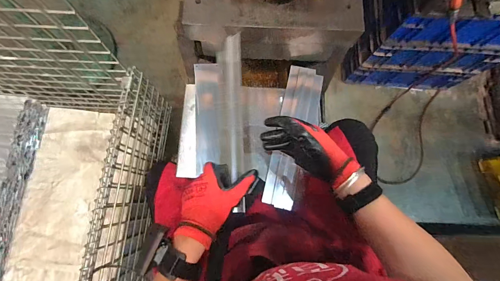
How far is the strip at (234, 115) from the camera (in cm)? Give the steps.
Edges: (230, 35), (236, 178)
Physical span ≈ 25.6 cm
Apparent span = sqrt((236 - 230)^2 + (178 - 35)^2) = 143 px
Focal length ≈ 270 px
Depth = focal length * physical span / apparent span = 270 * 25.6 / 143 = 48.3 cm
